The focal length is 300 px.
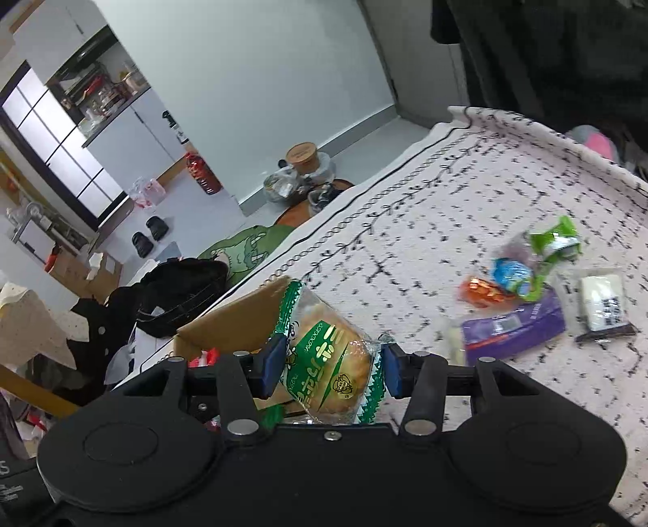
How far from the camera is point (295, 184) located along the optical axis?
1192 millimetres

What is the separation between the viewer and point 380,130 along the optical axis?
54.39 inches

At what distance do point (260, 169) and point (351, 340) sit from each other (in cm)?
129.4

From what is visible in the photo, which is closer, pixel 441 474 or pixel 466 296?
pixel 441 474

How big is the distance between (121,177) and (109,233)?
0.60 metres

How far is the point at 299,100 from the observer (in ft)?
3.81

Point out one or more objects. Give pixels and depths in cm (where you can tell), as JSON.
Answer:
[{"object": "patterned cloth", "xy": [425, 227], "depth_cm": 34.6}, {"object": "purple packet", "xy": [514, 330], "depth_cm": 21.8}, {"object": "green-and-clear wrapper", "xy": [328, 357]}]

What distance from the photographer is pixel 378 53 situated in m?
1.14

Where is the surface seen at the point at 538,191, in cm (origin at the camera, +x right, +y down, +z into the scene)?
(25.6, -9.3, 30.4)

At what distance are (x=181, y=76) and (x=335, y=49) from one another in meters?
0.66

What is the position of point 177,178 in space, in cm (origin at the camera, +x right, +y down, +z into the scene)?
(-121.5, -69.4, 208.2)

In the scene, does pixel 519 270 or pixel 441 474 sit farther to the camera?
pixel 519 270

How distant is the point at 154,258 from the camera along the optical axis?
1.51 metres

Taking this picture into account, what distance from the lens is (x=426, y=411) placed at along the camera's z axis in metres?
0.06

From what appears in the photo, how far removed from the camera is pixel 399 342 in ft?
0.96

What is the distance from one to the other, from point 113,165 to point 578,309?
2665 mm

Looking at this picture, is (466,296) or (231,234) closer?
(466,296)

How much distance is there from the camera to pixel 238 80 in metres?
0.99
